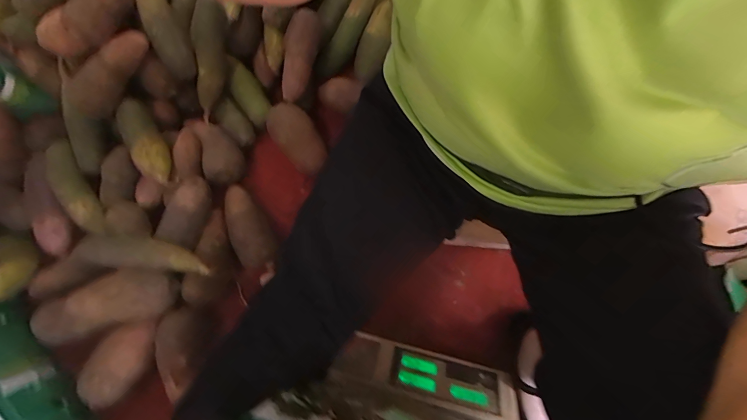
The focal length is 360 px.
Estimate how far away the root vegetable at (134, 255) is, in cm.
61.5
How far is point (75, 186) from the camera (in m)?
0.645
